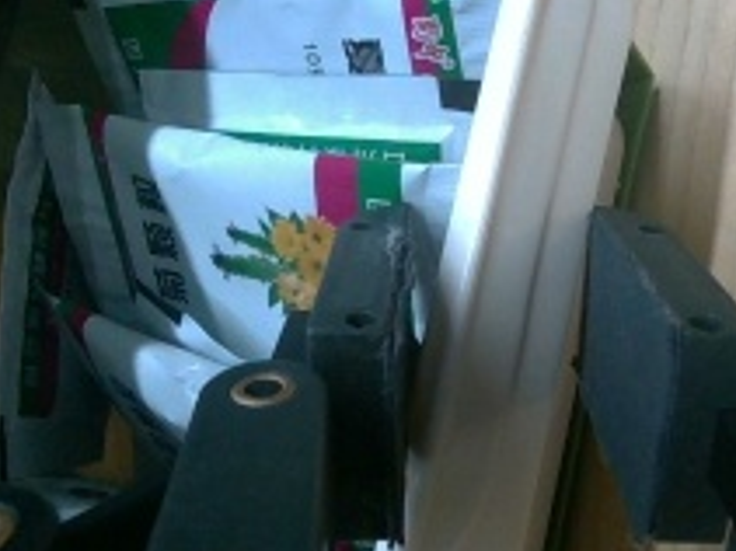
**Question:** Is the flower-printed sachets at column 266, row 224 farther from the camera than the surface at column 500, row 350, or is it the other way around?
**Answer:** Probably the flower-printed sachets at column 266, row 224.

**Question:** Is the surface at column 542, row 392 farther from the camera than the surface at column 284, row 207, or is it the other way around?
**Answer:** Probably the surface at column 284, row 207.

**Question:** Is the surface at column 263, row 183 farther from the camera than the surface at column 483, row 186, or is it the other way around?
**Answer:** Probably the surface at column 263, row 183.

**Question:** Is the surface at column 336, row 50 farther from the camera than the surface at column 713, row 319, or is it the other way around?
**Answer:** Probably the surface at column 336, row 50.

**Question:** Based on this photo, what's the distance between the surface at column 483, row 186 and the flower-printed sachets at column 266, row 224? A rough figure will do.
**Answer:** Roughly 53 mm in a straight line.

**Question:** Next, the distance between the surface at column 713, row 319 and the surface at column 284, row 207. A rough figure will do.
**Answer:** Around 77 mm, point to point.

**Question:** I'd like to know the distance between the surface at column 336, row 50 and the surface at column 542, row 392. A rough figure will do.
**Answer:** Looks like 73 mm.

